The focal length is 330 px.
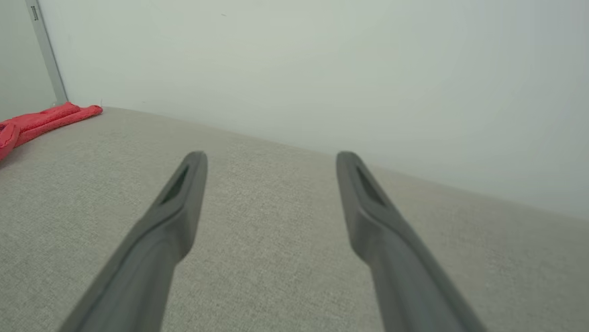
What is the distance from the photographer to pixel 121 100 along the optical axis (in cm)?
84.1

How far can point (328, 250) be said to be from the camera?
31.3 cm

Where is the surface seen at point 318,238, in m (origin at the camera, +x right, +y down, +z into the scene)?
(0.022, 0.068, 0.324)

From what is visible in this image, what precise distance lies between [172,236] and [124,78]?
86.3 centimetres

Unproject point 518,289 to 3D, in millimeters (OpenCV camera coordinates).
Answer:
(186, 102, 290)

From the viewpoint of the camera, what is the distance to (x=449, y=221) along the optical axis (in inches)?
14.33

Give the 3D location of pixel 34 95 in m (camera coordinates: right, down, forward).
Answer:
(-0.748, -0.202, 0.865)

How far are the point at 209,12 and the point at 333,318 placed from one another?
58.7cm

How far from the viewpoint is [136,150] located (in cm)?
45.6

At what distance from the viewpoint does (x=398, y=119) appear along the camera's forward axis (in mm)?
575

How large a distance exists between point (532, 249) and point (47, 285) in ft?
1.45

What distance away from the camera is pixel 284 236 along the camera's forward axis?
325 mm

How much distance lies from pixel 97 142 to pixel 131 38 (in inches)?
14.85

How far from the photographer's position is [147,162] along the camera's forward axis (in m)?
0.43

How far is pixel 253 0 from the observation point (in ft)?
1.88

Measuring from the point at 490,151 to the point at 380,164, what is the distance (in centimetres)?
17.4

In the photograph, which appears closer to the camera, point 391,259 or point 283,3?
point 391,259

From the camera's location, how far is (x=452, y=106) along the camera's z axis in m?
0.53

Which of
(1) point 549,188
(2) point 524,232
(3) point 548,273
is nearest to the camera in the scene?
(3) point 548,273

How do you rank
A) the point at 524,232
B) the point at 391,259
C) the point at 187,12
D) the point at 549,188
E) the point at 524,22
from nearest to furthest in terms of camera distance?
1. the point at 391,259
2. the point at 524,232
3. the point at 524,22
4. the point at 549,188
5. the point at 187,12

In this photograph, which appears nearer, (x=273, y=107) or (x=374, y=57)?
(x=374, y=57)

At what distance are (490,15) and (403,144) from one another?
0.23 meters

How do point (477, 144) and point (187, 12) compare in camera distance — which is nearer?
point (477, 144)
